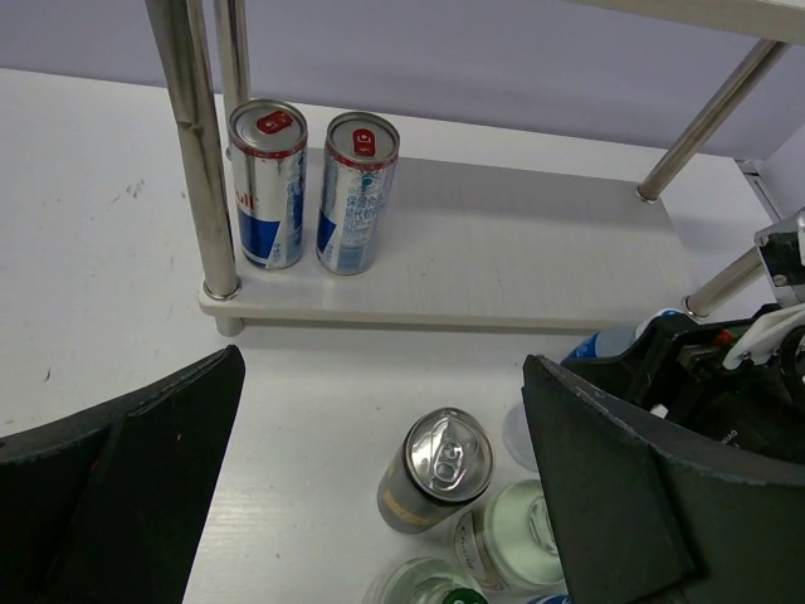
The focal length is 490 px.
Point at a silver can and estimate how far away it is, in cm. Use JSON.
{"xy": [267, 128], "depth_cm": 33.5}
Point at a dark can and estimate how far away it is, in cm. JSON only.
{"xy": [440, 471], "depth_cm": 28.6}
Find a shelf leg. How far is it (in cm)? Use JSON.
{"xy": [745, 84], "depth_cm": 45.4}
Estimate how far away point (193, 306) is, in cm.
46.7
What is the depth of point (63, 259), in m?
0.466
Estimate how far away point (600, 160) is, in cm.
71.7
